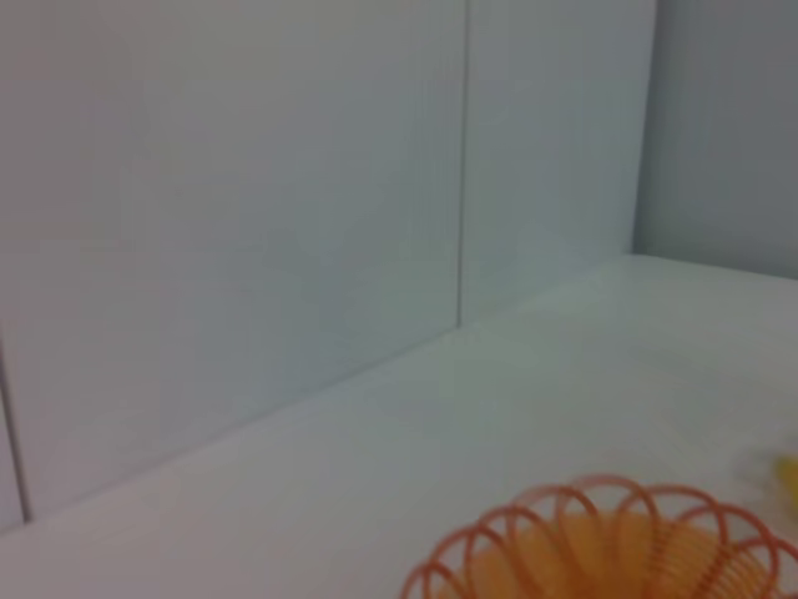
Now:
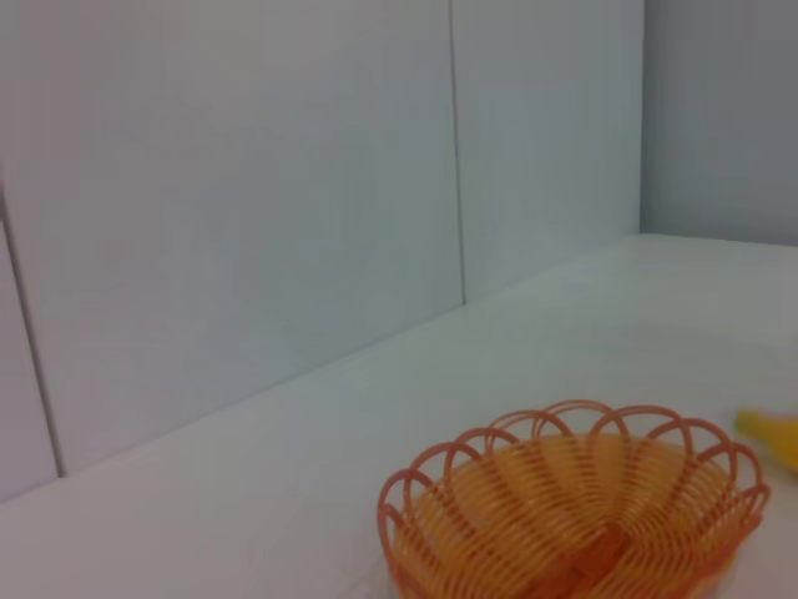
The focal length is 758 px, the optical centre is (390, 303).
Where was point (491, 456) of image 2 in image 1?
[513, 538]
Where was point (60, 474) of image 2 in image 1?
[26, 518]
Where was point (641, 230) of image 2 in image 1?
[634, 249]
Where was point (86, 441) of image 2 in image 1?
[59, 482]
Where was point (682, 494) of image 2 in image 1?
[713, 586]
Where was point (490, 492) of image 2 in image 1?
[511, 579]
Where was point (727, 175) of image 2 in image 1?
[727, 200]
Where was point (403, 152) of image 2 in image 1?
[408, 171]
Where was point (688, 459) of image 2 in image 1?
[722, 548]
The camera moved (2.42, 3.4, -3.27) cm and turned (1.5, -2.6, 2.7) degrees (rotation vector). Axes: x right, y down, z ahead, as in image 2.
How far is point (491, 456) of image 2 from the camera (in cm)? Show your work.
In image 1: (513, 538)
Lens distortion: small
Without the rotation = (513, 538) rotated by (-1.5, 2.6, -2.7) degrees = (561, 555)
Parallax in y = 555 − 456 = 99 px
Pixels from centre = 555 − 303 = 252 px
Depth = (focal length × move down − pixels from centre × move ahead) ÷ parallax = (758 × 3.4 − 252 × (-3.27)) ÷ 99 = (2577.2 − (-824.04)) ÷ 99 = 3401.24 ÷ 99 = 34.4 cm
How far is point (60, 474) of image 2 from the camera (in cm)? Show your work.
In image 1: (26, 518)
Lens distortion: small
Without the rotation = (26, 518) rotated by (-1.5, 2.6, -2.7) degrees = (76, 551)
Parallax in y = 551 − 474 = 77 px
Pixels from centre = 551 − 303 = 248 px
Depth = (focal length × move down − pixels from centre × move ahead) ÷ parallax = (758 × 3.4 − 248 × (-3.27)) ÷ 77 = (2577.2 − (-810.96)) ÷ 77 = 3388.16 ÷ 77 = 44.0 cm
